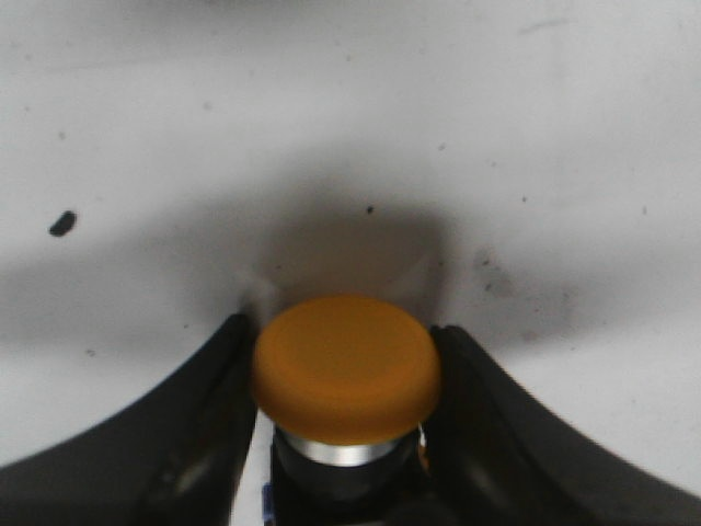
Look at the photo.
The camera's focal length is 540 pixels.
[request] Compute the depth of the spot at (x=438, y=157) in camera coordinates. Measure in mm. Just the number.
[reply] 110
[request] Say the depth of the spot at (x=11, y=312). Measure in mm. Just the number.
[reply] 111
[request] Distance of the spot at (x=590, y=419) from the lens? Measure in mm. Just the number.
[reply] 148
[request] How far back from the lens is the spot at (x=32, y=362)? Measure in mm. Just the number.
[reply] 117
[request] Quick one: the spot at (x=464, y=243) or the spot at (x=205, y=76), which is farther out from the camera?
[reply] spot at (x=464, y=243)
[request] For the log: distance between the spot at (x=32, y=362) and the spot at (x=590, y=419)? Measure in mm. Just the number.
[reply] 139
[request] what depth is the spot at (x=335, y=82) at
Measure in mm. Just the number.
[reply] 101
